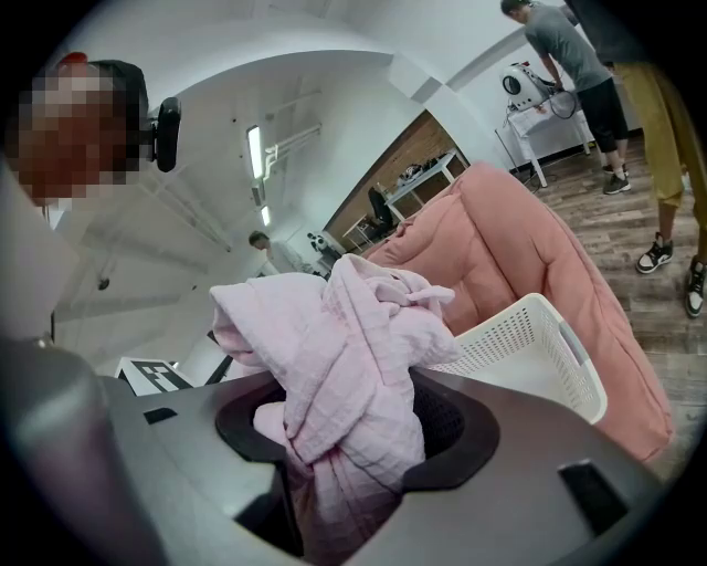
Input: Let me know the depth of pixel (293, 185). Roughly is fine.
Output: About 4.24 m
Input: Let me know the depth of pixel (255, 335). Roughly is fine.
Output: About 0.07 m
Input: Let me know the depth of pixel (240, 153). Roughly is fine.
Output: About 2.19 m
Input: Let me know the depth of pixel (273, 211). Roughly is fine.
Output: About 4.61 m
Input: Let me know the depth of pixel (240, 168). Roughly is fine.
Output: About 2.52 m
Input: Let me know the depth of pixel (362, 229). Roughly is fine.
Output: About 3.83 m
